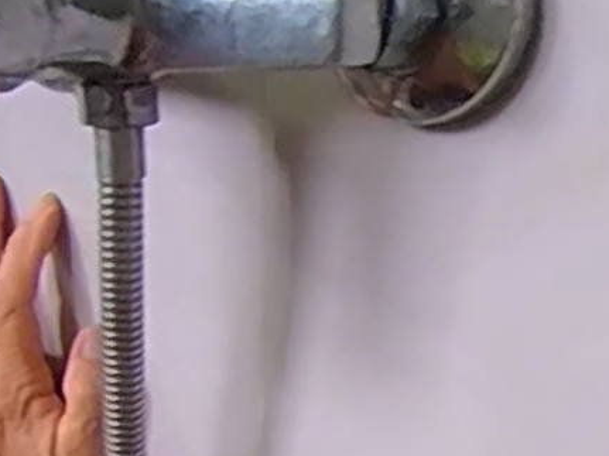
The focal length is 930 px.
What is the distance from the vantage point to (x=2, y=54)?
0.753ft

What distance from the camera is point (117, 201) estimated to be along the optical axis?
0.283m

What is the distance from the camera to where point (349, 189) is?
288 mm

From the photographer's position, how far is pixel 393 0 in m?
0.231

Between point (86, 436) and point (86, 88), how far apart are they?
0.152 meters

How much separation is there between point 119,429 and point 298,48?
14.6cm

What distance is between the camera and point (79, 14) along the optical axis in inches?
9.29

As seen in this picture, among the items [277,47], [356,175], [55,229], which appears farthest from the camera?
[55,229]

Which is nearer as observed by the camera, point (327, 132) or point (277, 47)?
point (277, 47)

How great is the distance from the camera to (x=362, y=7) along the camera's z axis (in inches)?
9.06

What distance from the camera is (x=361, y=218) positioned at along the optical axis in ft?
0.954

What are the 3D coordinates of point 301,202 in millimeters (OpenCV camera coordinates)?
(-1, -8, 303)

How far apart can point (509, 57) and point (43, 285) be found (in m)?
0.222

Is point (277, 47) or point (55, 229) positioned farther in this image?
point (55, 229)

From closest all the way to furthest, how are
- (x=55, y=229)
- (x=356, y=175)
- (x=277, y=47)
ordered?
(x=277, y=47) → (x=356, y=175) → (x=55, y=229)

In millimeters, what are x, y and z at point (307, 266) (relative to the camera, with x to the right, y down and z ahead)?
(1, 13, 310)

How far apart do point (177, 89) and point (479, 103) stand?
3.79 inches

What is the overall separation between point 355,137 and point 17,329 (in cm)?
17.4

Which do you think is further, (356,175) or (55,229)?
(55,229)

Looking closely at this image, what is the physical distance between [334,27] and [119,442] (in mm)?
161

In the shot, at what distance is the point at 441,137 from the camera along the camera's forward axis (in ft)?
0.885

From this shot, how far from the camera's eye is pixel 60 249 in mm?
388

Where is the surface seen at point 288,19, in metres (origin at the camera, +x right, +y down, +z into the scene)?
(-0.004, -0.051, 0.231)
